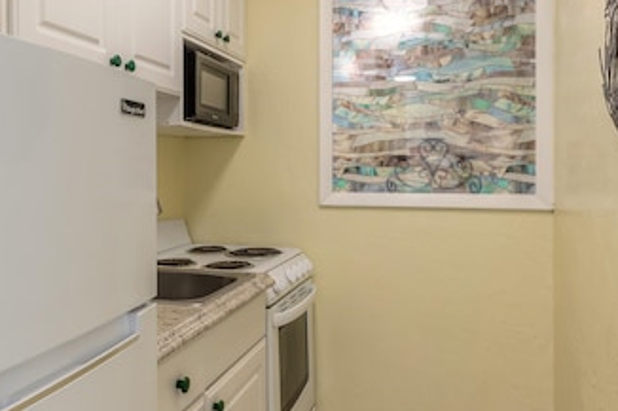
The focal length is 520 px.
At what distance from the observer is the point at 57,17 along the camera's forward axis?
46.5 inches

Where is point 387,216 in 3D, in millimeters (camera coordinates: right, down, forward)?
(325, 41, 2339)

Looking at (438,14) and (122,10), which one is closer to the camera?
(122,10)

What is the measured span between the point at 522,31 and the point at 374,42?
576 millimetres

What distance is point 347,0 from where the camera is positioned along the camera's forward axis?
231 centimetres

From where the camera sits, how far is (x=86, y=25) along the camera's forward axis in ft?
4.23

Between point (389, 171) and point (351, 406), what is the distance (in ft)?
3.45

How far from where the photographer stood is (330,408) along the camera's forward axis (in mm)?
2449

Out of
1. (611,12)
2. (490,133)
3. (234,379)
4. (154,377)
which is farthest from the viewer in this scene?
(490,133)

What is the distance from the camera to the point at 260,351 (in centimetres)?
177

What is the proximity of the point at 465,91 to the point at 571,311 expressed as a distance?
915 millimetres

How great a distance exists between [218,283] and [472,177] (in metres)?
1.13

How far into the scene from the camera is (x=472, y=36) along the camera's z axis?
2194 millimetres

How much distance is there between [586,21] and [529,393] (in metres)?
1.44

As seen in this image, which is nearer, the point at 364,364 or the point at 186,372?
the point at 186,372

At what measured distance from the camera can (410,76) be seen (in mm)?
2264

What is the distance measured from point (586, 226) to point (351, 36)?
1.22 m

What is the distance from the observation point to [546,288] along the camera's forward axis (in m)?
2.21

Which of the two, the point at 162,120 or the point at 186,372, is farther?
the point at 162,120

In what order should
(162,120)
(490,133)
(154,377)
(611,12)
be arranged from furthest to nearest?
(490,133) > (162,120) > (611,12) > (154,377)

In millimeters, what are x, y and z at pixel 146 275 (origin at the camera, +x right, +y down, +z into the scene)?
(-322, 135, 1007)

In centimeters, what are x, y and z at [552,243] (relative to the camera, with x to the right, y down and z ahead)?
(93, 14, 219)

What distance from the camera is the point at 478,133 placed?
2218 mm
